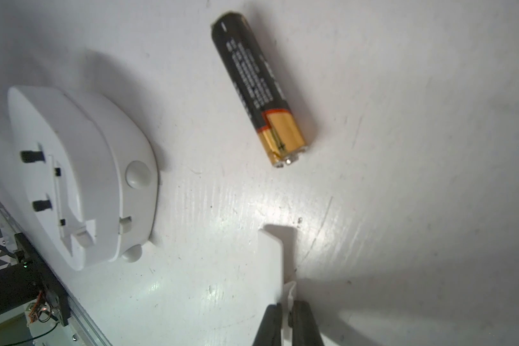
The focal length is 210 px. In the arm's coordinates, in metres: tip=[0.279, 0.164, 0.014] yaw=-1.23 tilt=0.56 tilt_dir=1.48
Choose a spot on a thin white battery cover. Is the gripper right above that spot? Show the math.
Thin white battery cover: at (278, 253)
Where the gripper would land: (276, 306)
Offset right in the picture ≈ 0.000 m
Offset up in the picture ≈ 0.024 m
Picture right, in the arm's axes = (cos(yaw), sin(yaw)) = (cos(-1.23), sin(-1.23)) = (0.334, -0.942)
Picture up, in the arm's axes = (-sin(yaw), cos(yaw)) = (0.942, 0.334)
Move = offset right * picture right + offset up * picture up = 0.000 * (0.334, -0.942) + 0.024 * (0.942, 0.334) = (0.023, 0.008) m
New position = tip + move = (0.279, 0.164) + (0.023, 0.008) = (0.302, 0.172) m
Length of the move = sqrt(0.023^2 + 0.008^2) = 0.024 m
Lined up (within 0.02 m)? 0.024 >= 0.02, so no
